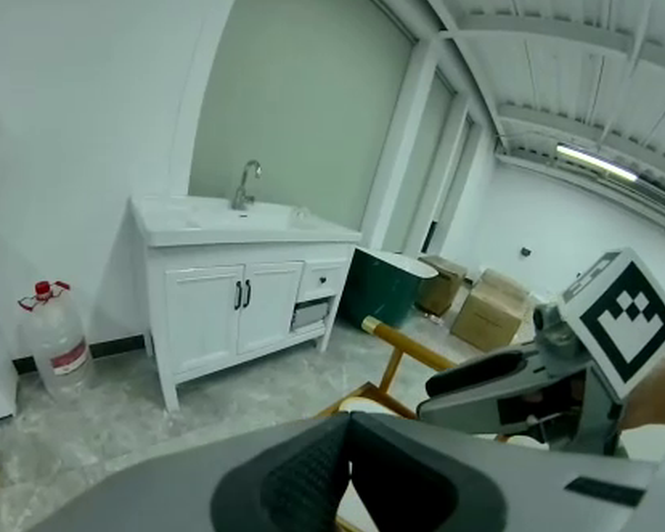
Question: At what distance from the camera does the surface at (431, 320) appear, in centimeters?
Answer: ~235.5 centimeters.

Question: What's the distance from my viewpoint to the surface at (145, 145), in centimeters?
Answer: ~85.6 centimeters.

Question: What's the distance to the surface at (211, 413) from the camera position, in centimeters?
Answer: ~90.0 centimeters.

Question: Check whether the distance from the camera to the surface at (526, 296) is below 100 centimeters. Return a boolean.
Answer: False

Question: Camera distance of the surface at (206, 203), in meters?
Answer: ~1.102 meters.

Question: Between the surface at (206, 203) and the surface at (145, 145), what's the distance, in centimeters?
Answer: ~38.1 centimeters.

